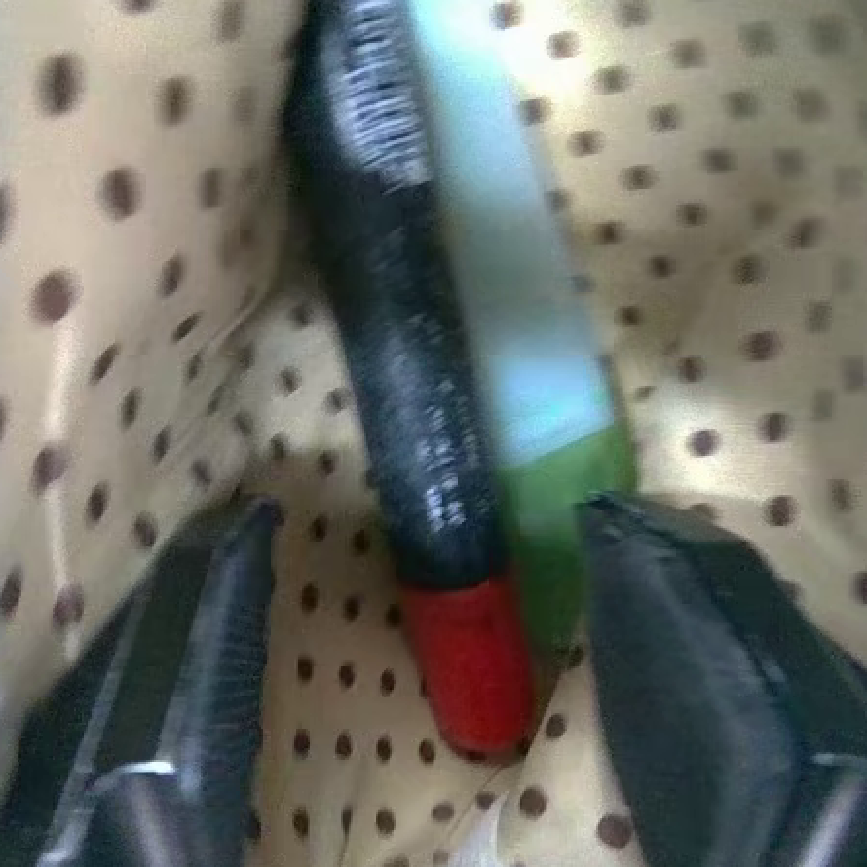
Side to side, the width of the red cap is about 1.5 cm.
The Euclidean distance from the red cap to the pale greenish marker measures 4.7 cm.
